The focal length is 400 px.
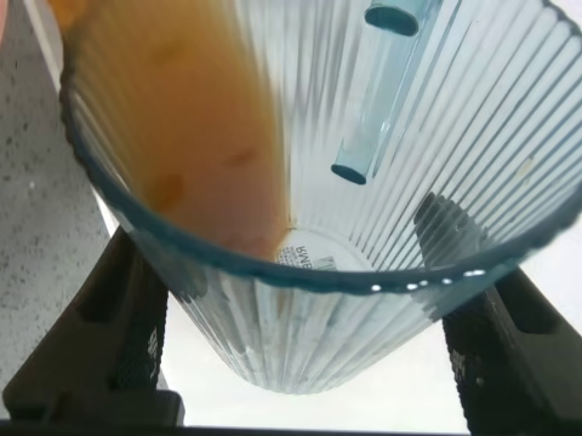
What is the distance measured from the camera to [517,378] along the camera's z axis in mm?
74

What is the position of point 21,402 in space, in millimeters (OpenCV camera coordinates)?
(-43, 30, 60)

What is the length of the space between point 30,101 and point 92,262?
0.344ft

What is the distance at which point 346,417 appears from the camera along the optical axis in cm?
31.4

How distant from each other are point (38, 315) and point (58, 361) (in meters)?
0.181

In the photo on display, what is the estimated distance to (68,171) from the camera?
218 mm

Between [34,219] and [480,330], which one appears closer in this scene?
[480,330]

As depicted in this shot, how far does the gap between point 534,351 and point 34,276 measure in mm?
228

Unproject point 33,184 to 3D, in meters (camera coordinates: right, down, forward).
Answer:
(-0.136, -0.018, 0.199)

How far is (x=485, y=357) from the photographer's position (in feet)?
0.281

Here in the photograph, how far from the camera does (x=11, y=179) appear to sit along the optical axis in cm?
18.7

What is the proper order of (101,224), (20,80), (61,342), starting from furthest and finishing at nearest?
(101,224) → (20,80) → (61,342)

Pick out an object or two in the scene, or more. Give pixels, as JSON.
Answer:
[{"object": "cup", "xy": [367, 182]}]

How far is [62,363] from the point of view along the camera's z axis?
66 mm

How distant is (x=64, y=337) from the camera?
71 mm

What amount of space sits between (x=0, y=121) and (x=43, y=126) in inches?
0.91

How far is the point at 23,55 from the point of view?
0.184 meters

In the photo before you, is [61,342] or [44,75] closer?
[61,342]
